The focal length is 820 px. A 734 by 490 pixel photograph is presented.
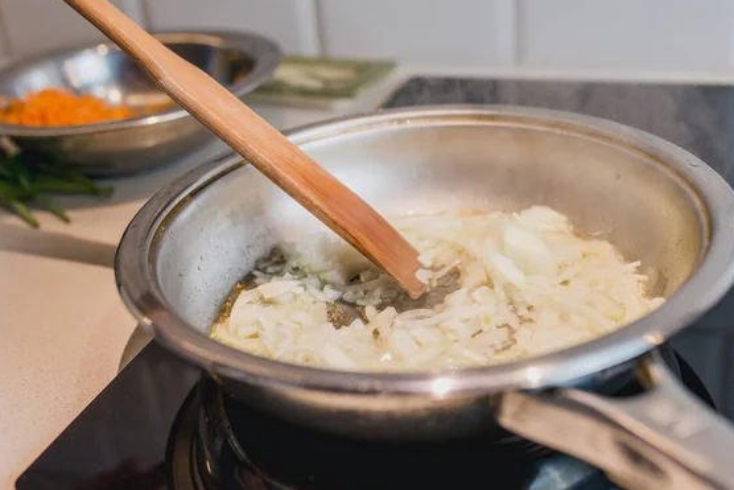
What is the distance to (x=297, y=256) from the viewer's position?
2.20ft

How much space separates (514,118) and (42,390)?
431 millimetres

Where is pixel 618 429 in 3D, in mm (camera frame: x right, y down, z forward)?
(109, 80, 354)

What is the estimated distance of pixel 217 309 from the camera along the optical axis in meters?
0.63

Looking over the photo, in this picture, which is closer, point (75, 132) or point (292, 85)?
point (75, 132)

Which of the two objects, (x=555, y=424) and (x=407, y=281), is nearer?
(x=555, y=424)

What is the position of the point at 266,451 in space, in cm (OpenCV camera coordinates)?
(-6, 12, 49)

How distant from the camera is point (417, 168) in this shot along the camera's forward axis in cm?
74

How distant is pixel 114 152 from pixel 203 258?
28cm

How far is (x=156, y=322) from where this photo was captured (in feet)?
1.40

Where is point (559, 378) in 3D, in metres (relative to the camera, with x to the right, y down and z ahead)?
(0.09, 0.06, 0.37)

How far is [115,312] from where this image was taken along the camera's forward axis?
0.69 meters

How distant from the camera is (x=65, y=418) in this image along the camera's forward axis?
0.56 m

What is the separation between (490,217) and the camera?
0.72 m

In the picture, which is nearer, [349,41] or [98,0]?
[98,0]

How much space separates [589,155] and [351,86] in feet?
1.39

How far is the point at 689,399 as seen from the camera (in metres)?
0.36

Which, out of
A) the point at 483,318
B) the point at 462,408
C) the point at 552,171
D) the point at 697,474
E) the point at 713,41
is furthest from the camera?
the point at 713,41

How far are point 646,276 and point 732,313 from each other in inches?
2.7

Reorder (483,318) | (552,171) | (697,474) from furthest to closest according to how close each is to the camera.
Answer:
(552,171), (483,318), (697,474)

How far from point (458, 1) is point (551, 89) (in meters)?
0.16

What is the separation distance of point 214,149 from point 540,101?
384 mm

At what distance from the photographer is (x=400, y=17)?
1063 mm
